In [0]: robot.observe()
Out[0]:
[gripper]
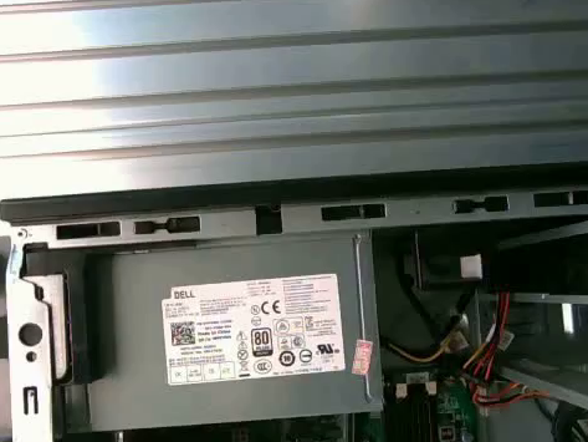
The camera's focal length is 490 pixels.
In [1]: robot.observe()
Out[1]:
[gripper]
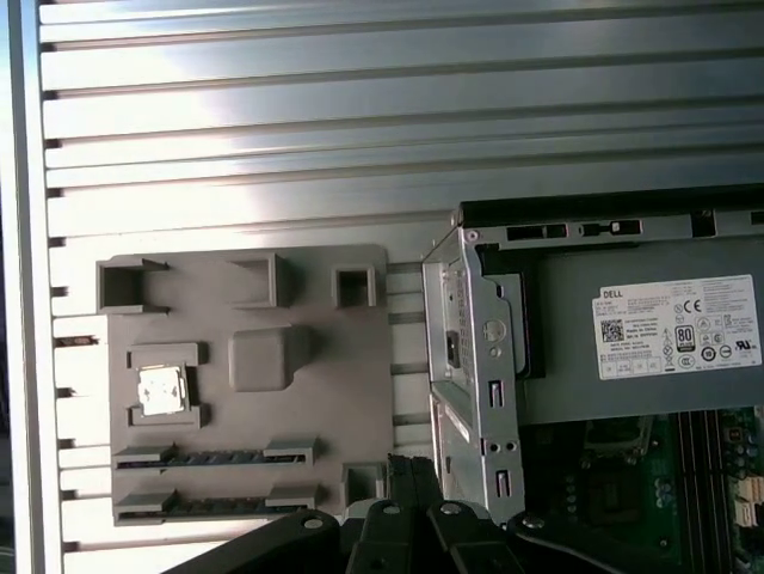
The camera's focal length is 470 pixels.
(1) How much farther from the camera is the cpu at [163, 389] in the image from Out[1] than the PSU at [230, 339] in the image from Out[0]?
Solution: 13.6 centimeters
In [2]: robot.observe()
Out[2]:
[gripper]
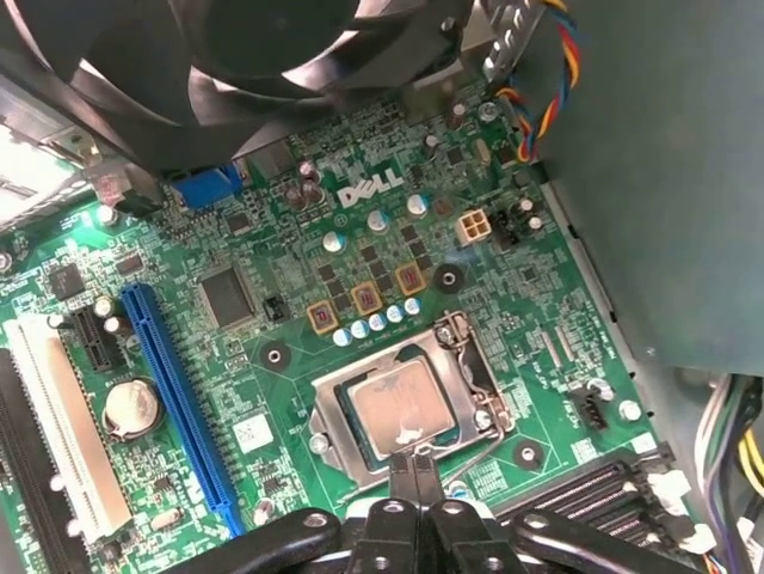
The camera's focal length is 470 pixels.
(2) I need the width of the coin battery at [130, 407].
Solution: 2.3 centimeters
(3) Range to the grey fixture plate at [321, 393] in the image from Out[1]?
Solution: 36.7 centimeters
